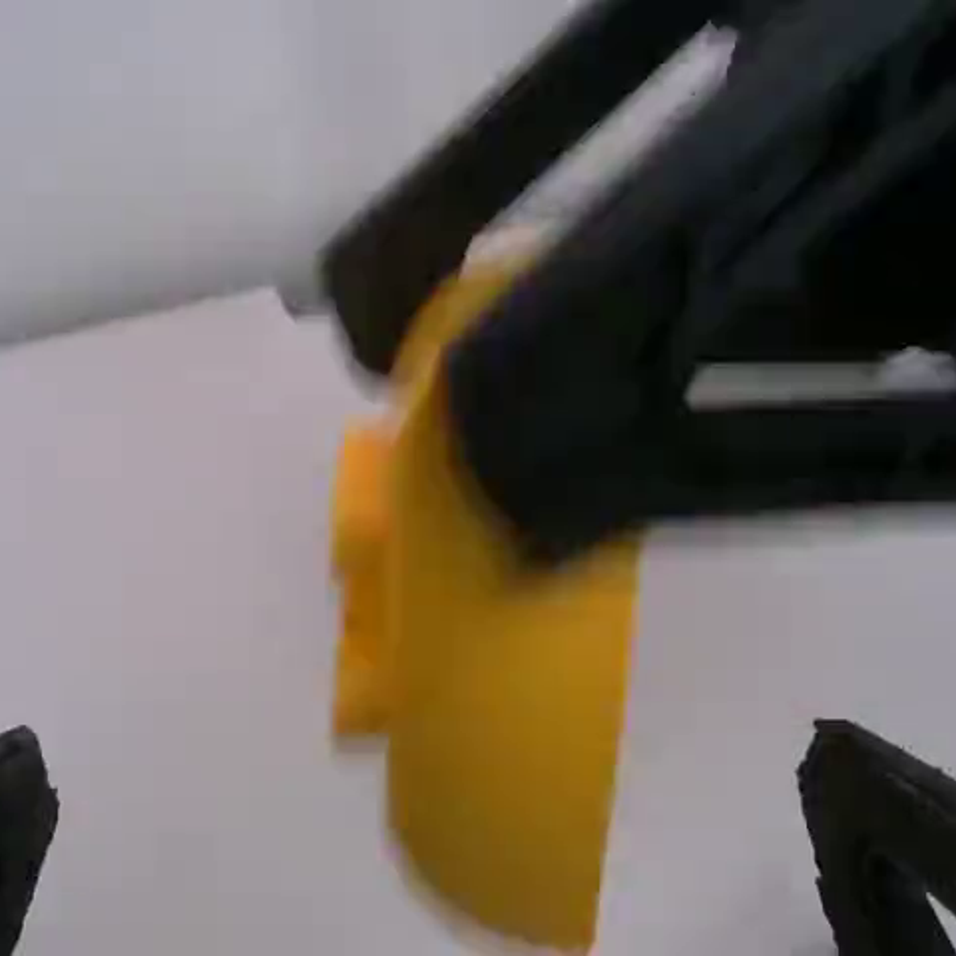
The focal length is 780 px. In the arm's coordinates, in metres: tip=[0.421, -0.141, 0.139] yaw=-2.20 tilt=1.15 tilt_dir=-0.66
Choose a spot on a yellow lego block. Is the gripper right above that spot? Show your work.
Yellow lego block: pixel (508, 765)
Where the gripper would land: (429, 767)
Offset right in the image ≈ 0.005 m
Offset up in the image ≈ -0.011 m
Image right, in the arm's axes = (cos(yaw), sin(yaw)) = (cos(-2.20), sin(-2.20)) = (-0.589, -0.808)
Image up, in the arm's axes = (-sin(yaw), cos(yaw)) = (0.808, -0.589)
Move = offset right * image right + offset up * image up = 0.005 * (-0.589, -0.808) + (-0.011) * (0.808, -0.589) = (-0.012, 0.002) m
Target = tip + move = (0.421, -0.141) + (-0.012, 0.002) = (0.409, -0.139) m
Distance to move = sqrt((-0.012)^2 + 0.002^2) = 0.012 m
Lined up (within 0.02 m)? 0.012 < 0.02, so yes
